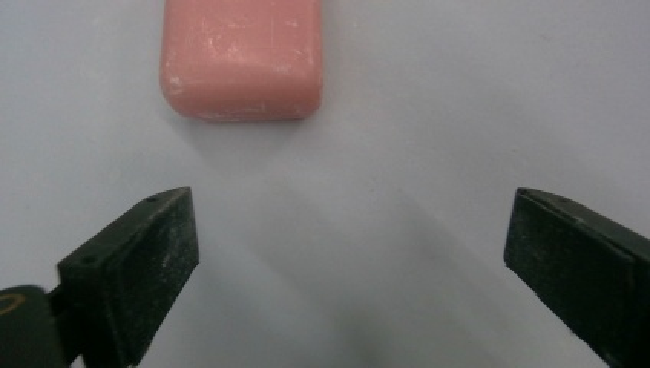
The range from the camera to point (210,252) is 0.117 meters.
From where the picture was taken, the pink soap bar located at (241,59) is about 0.101 meters away.
The distance between the camera and point (400,52) comes out to 0.134 meters.
Point (210,252) and the pink soap bar located at (241,59) are 0.066 meters apart.
